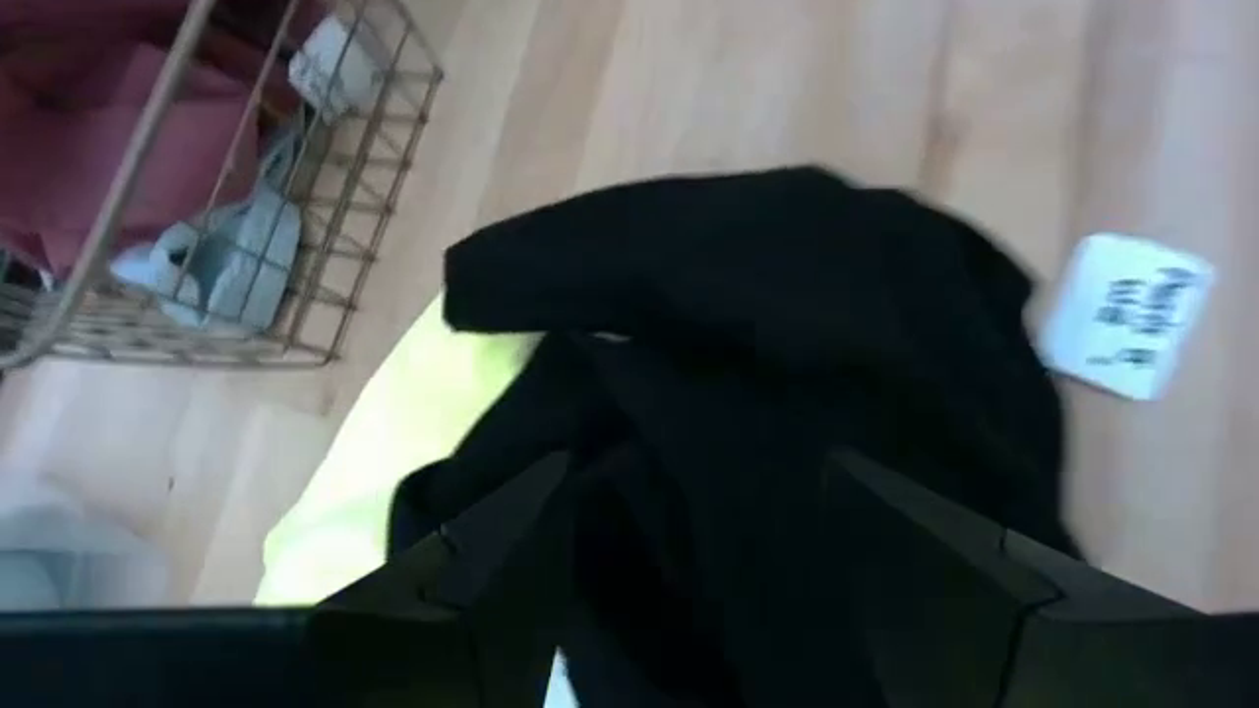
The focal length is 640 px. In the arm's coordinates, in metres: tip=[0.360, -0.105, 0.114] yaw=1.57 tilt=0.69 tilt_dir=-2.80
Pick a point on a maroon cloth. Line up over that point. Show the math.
Maroon cloth: pixel (85, 46)
Going straight down, the gripper lands at: (708, 481)
Error right in the image ≈ -0.255 m
Error up in the image ≈ 0.187 m
Image right, in the arm's axes = (cos(yaw), sin(yaw)) = (cos(1.57), sin(1.57)) = (0.001, 1.000)
Image up, in the arm's axes = (-sin(yaw), cos(yaw)) = (-1.000, 0.001)
Move = error right · image right + error up · image up = -0.255 · (0.001, 1.000) + 0.187 · (-1.000, 0.001) = (-0.187, -0.255) m
Goal = tip + move = (0.360, -0.105) + (-0.187, -0.255) = (0.173, -0.360) m
Length of the move = √((-0.187)² + (-0.255)²) = 0.316 m
Lined up before moving (within 0.02 m)? 0.316 ≥ 0.02, so no
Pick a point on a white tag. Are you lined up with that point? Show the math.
White tag: pixel (1138, 284)
Going straight down, the gripper lands at: (708, 481)
Error right in the image ≈ 0.125 m
Error up in the image ≈ 0.068 m
Image right, in the arm's axes = (cos(yaw), sin(yaw)) = (cos(1.57), sin(1.57)) = (0.001, 1.000)
Image up, in the arm's axes = (-sin(yaw), cos(yaw)) = (-1.000, 0.001)
Move = error right · image right + error up · image up = 0.125 · (0.001, 1.000) + 0.068 · (-1.000, 0.001) = (-0.068, 0.125) m
Goal = tip + move = (0.360, -0.105) + (-0.068, 0.125) = (0.292, 0.020) m
Length of the move = √((-0.068)² + 0.125²) = 0.142 m
Lined up (within 0.02 m)? 0.142 ≥ 0.02, so no
